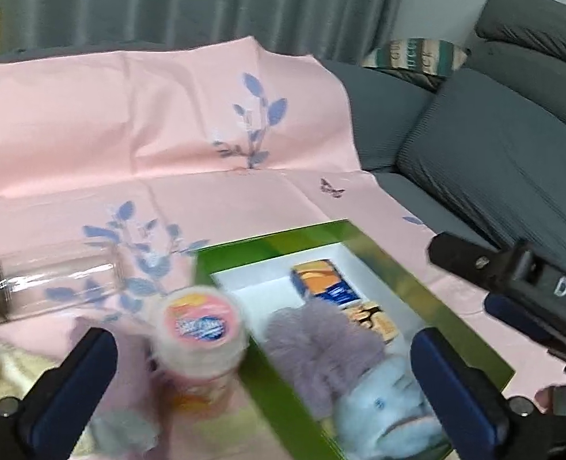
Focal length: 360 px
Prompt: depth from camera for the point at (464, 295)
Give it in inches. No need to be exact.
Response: 19

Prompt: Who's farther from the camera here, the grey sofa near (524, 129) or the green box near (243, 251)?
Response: grey sofa

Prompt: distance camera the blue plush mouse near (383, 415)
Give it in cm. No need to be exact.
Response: 23

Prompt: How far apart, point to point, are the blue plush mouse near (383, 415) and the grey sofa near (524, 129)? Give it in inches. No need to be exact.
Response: 30

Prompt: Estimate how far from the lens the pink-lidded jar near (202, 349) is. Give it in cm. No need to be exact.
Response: 20

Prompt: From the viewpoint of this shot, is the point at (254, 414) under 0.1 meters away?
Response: nope

